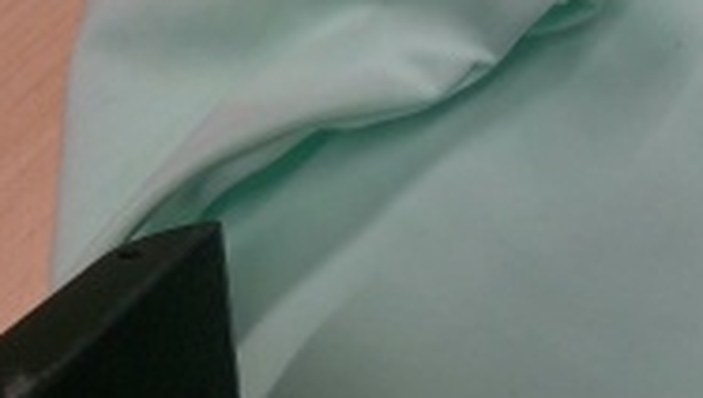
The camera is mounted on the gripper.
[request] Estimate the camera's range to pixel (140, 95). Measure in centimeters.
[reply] Roughly 11.0 cm.
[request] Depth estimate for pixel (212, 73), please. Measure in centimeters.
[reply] 10.9 cm.
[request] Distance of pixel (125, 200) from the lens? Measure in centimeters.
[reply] Estimated at 10.4 cm.
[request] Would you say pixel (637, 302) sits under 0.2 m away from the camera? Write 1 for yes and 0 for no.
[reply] 1
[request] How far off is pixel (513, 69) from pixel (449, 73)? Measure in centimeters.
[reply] The distance is about 2.5 cm.
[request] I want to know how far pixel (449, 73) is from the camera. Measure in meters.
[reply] Pixel (449, 73) sits about 0.101 m away.
